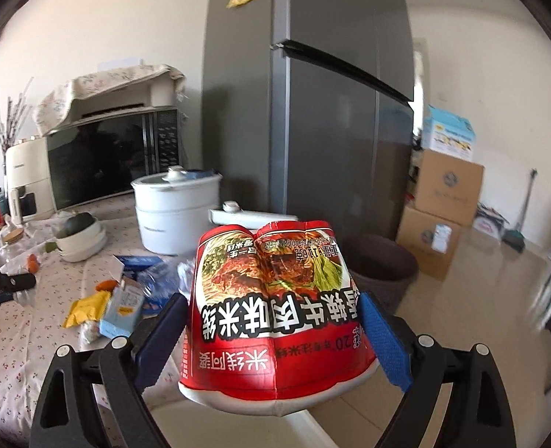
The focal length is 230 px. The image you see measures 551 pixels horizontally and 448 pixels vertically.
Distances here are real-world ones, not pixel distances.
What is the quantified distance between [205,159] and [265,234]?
923 mm

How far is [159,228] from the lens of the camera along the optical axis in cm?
46.5

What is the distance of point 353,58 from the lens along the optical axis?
0.528m

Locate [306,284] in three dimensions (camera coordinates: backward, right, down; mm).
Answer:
(-102, 14, 28)

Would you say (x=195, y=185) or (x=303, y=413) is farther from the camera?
(x=195, y=185)

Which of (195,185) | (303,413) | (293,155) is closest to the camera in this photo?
(303,413)

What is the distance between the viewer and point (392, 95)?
0.729 m

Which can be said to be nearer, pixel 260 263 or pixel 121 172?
pixel 260 263

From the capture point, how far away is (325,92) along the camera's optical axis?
516 mm

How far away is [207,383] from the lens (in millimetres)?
75

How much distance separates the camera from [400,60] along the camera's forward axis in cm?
67.9

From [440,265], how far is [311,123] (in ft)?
3.053

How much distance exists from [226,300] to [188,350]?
3.2 cm

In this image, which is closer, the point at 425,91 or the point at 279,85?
the point at 279,85

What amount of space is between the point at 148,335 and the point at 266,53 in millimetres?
634

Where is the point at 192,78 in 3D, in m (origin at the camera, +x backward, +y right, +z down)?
(-0.822, -0.372, -0.663)

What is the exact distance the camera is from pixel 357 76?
0.578m

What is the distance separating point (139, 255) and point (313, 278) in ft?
1.744

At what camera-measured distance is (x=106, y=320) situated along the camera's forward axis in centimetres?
23.0

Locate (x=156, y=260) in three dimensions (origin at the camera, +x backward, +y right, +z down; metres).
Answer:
(-0.405, -0.238, 0.071)

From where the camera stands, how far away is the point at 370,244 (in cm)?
67.2

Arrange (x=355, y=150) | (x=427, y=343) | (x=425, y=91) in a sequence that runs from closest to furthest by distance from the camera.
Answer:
(x=427, y=343) < (x=355, y=150) < (x=425, y=91)

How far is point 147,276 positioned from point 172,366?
156 mm
